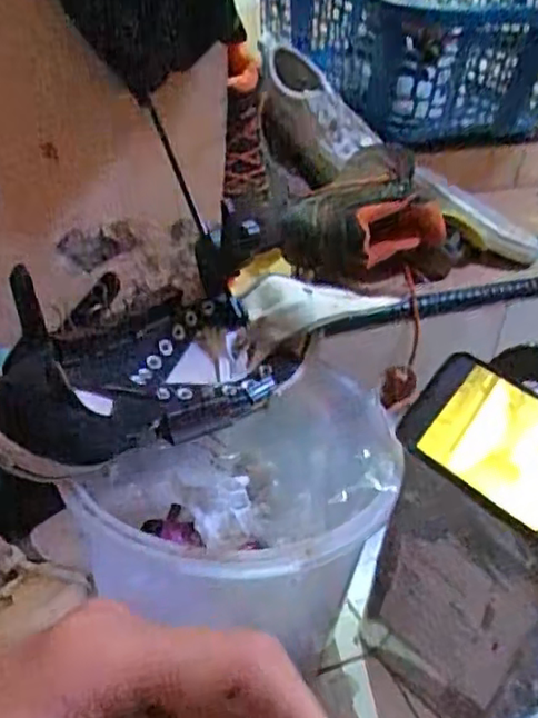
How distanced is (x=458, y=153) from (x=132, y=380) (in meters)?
0.780

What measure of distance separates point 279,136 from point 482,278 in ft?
1.006

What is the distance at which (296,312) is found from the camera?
56.9 cm

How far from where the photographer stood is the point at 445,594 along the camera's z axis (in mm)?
551

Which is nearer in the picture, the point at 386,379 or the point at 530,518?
the point at 530,518

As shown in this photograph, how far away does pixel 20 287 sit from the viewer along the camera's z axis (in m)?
0.655

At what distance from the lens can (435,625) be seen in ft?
1.873

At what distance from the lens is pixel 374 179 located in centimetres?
82.7

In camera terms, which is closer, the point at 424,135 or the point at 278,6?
the point at 424,135

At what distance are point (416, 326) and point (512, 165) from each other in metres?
0.469

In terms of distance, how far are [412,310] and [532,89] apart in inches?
17.42

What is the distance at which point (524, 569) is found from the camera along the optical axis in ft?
1.573

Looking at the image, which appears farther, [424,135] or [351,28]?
[351,28]

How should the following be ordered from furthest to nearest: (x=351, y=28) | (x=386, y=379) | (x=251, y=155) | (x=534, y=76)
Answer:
(x=351, y=28) → (x=534, y=76) → (x=251, y=155) → (x=386, y=379)

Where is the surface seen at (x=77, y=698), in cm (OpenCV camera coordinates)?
(-4.6, 8.2, 16.9)

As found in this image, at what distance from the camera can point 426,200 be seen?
0.804m

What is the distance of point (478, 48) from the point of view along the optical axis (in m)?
1.013

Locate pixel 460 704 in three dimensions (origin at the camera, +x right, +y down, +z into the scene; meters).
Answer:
(0.155, 0.279, 0.565)

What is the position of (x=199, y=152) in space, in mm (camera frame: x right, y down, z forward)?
(-76, -224, 842)

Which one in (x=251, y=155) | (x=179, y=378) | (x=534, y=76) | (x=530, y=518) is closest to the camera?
(x=530, y=518)

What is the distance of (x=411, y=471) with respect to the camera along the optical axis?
0.520m

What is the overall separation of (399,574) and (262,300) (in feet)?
0.810

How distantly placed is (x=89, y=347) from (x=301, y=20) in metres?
0.931
